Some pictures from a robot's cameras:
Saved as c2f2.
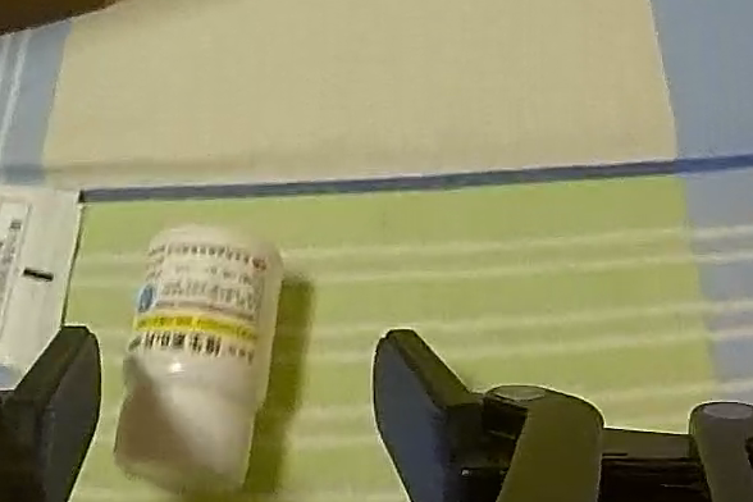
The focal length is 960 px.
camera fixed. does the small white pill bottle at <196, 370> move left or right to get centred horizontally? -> right
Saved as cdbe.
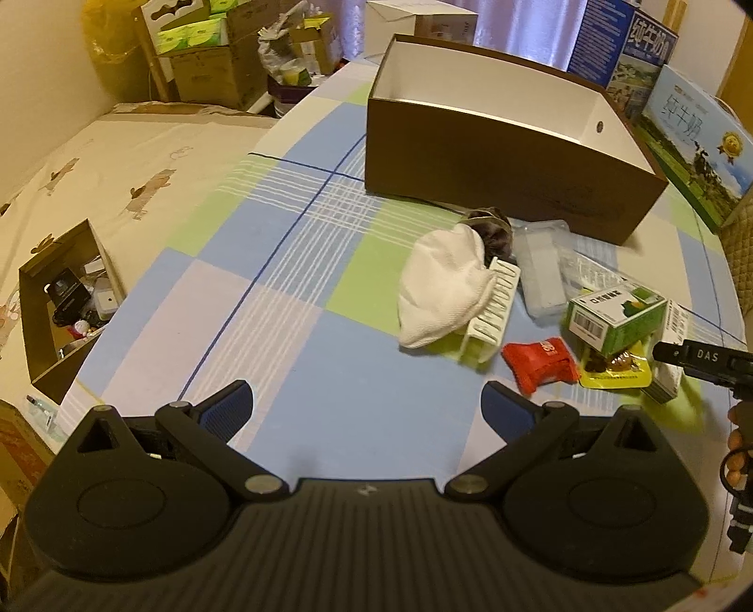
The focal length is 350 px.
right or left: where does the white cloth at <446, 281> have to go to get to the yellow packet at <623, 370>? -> right
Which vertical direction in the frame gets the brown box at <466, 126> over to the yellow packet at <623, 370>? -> down
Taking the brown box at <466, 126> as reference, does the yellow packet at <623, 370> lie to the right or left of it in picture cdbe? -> right
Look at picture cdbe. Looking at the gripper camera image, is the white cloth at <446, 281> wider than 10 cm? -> no
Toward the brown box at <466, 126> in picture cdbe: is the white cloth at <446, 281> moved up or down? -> up
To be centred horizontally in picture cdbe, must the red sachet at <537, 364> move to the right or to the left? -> left
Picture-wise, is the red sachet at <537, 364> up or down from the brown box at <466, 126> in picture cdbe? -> down
